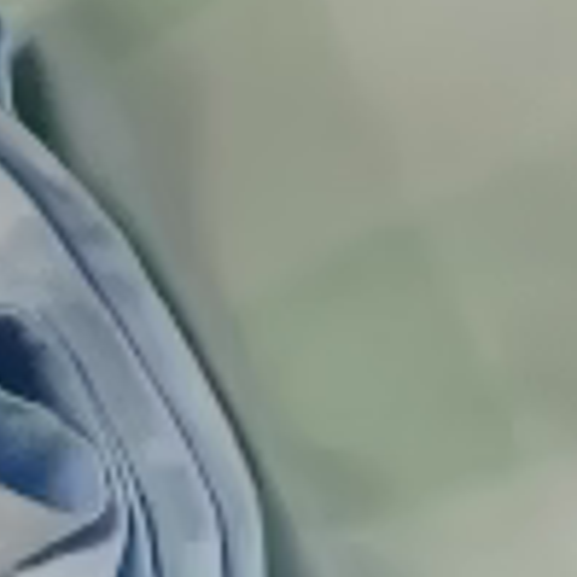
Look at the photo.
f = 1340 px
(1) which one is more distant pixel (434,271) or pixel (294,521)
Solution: pixel (294,521)
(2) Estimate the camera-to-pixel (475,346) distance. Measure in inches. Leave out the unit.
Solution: 8.1
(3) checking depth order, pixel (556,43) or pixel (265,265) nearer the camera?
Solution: pixel (556,43)
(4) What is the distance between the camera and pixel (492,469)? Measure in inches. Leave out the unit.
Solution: 8.3
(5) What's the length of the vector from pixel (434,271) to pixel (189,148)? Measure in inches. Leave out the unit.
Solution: 1.9
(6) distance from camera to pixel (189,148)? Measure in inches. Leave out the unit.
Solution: 9.0
